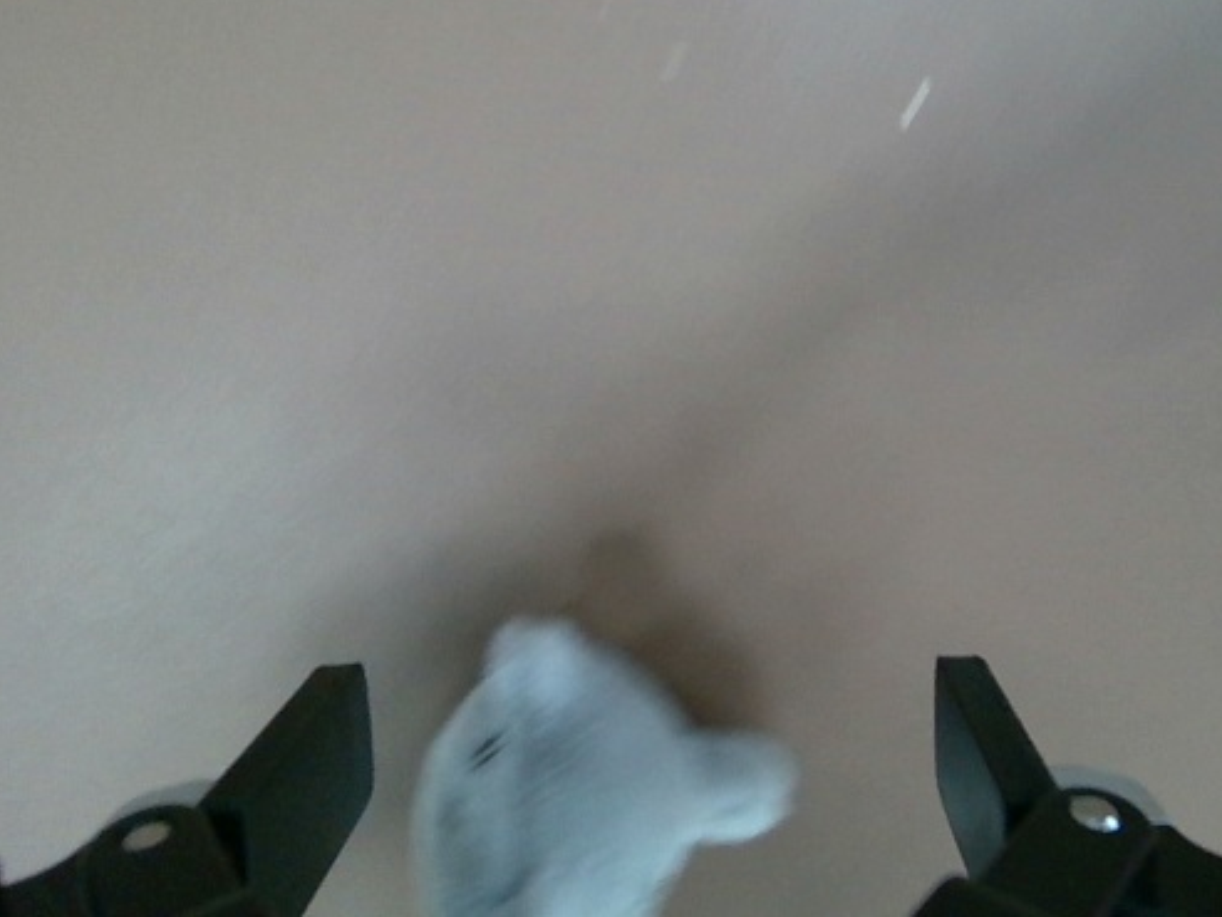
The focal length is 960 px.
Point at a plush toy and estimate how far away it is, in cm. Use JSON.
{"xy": [571, 786], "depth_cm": 24.8}
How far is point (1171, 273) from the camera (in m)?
0.278
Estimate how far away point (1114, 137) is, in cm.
27.1
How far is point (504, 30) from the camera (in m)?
0.271
